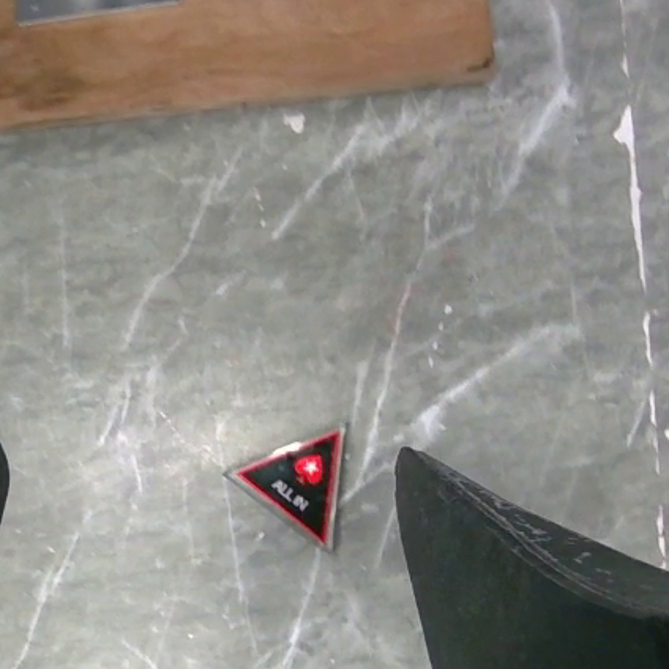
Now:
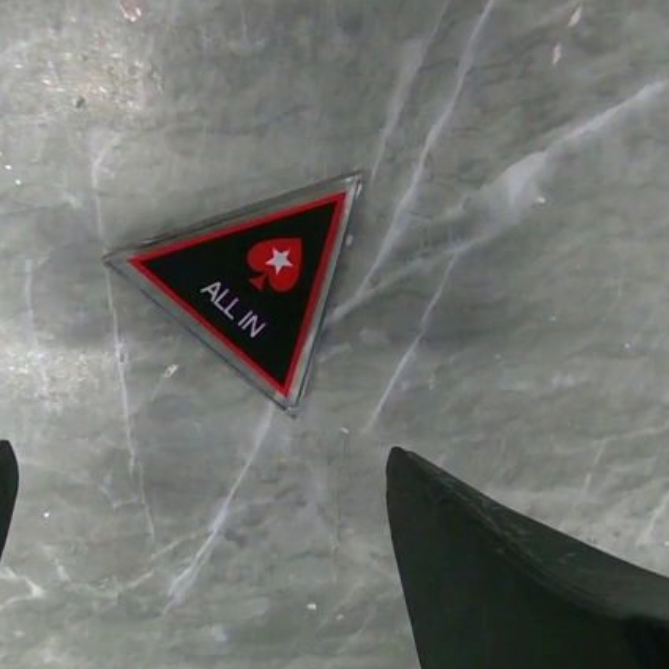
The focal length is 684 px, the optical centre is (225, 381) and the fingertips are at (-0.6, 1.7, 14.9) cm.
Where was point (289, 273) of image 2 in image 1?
[317, 474]
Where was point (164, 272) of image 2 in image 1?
[253, 477]
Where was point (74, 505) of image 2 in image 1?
[208, 628]
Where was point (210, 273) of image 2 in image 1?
[276, 476]
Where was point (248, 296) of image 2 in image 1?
[297, 487]
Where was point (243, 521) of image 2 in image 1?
[310, 635]
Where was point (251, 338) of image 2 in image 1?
[301, 511]
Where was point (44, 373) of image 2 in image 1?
[192, 541]
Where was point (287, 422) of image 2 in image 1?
[329, 563]
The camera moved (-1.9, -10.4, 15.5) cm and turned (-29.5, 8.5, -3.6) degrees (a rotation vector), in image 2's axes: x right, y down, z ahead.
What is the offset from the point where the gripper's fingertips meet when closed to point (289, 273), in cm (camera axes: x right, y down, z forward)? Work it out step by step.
Same point in image 1: (317, 474)
Lens distortion: small
With the camera's turn undone = (317, 474) rotated by (29.5, -8.5, 3.6) degrees = (221, 111)
Parallax in y = 111 - 273 = -162 px
Pixels from centre = 111 - 381 = -270 px
Depth = (focal length × move down - pixels from centre × move ahead) / parallax = (684 × (-10.4) - (-270) × 15.5) / (-162) = (-7113.6 - (-4185)) / (-162) = -2928.6 / (-162) = 18.1 cm
Right of the camera = (x - centre x) × depth / focal length = (289 - 225) × 18.1 / 684 = 1.7 cm
Down from the camera = (y - centre y) × depth / focal length = (273 - 381) × 18.1 / 684 = -2.9 cm
From the fingertips = (right, down, depth) - fingertips = (1.7, -2.9, 18.1) - (-0.6, 1.7, 14.9) = (2.3, -4.6, 3.2) cm
Is that point where the fingertips would close? no
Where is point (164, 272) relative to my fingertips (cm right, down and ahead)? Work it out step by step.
Same point in image 1: (253, 477)
Lens distortion: small
With the camera's turn undone = (253, 477) rotated by (29.5, -8.5, 3.6) degrees = (153, 109)
Parallax in y = 109 - 272 = -163 px
Pixels from centre = 109 - 381 = -272 px
Depth = (focal length × move down - pixels from centre × move ahead) / parallax = (684 × (-10.4) - (-272) × 15.5) / (-163) = (-7113.6 - (-4216)) / (-163) = -2897.6 / (-163) = 17.8 cm
Right of the camera = (x - centre x) × depth / focal length = (164 - 225) × 17.8 / 684 = -1.6 cm
Down from the camera = (y - centre y) × depth / focal length = (272 - 381) × 17.8 / 684 = -2.8 cm
From the fingertips = (right, down, depth) - fingertips = (-1.6, -2.8, 17.8) - (-0.6, 1.7, 14.9) = (-1.0, -4.5, 2.9) cm
Is that point where the fingertips would close? no
